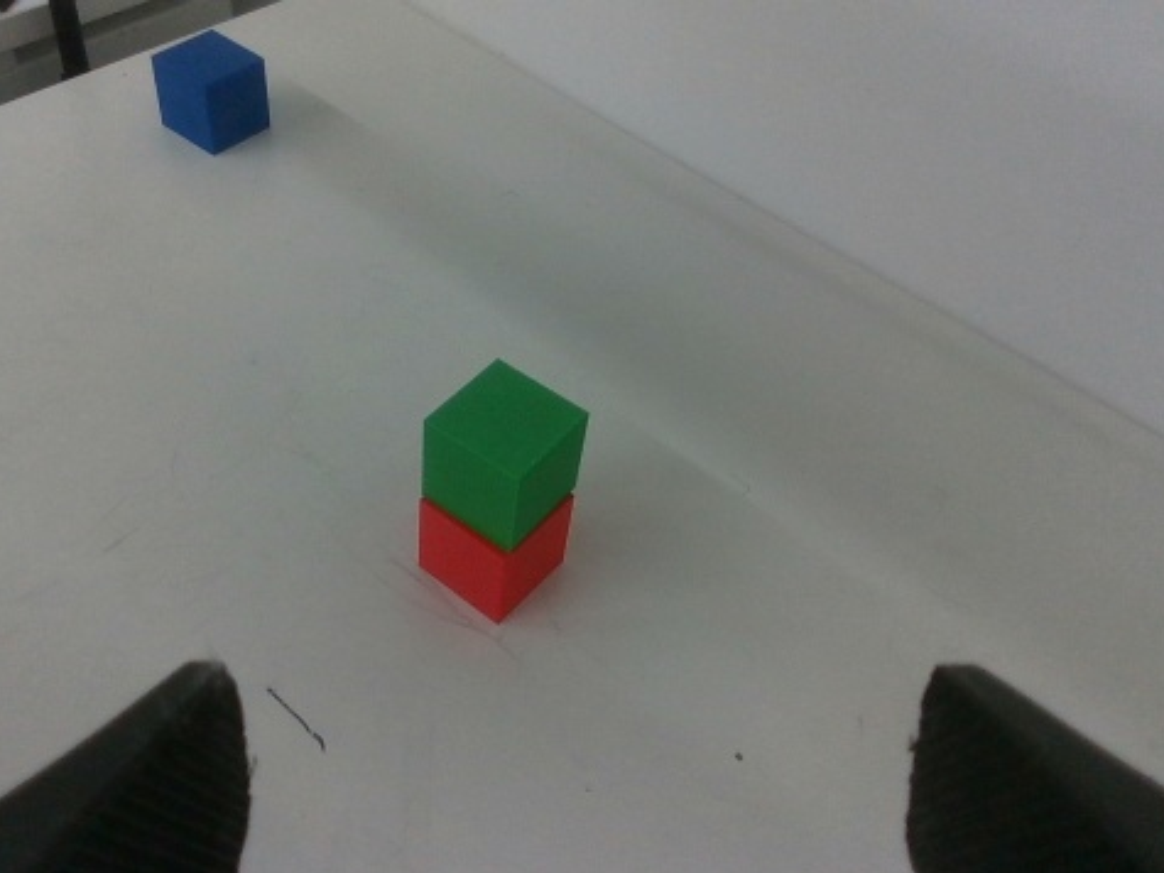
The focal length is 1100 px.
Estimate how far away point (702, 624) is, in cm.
51.8
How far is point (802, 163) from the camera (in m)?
0.714
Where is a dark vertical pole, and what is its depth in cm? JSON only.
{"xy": [77, 40], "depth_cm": 86.1}
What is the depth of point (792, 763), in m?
0.474
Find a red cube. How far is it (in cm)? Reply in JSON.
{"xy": [491, 575], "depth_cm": 48.8}
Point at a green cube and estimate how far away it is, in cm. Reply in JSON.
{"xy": [508, 430], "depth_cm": 45.2}
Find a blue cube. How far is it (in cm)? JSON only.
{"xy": [209, 72], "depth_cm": 69.8}
